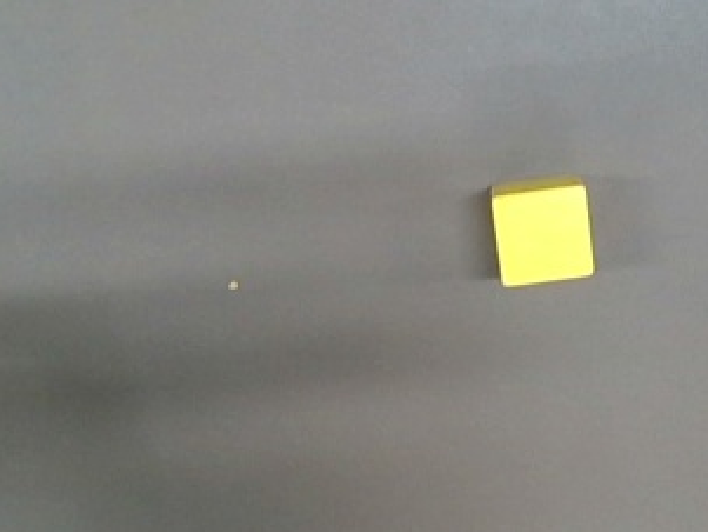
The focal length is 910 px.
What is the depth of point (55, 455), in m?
0.566
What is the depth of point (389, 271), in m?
0.535
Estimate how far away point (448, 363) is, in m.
0.551
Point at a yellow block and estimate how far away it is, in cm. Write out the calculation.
Position in the image: (542, 217)
Endpoints: (537, 182), (548, 280)
Apparent span = sqrt((548 - 537)**2 + (280 - 182)**2) = 99 px
Physical span ~ 5.3 cm
Distance from the camera = focal length * physical span / apparent span = 910 * 5.3 / 99 = 48.7 cm
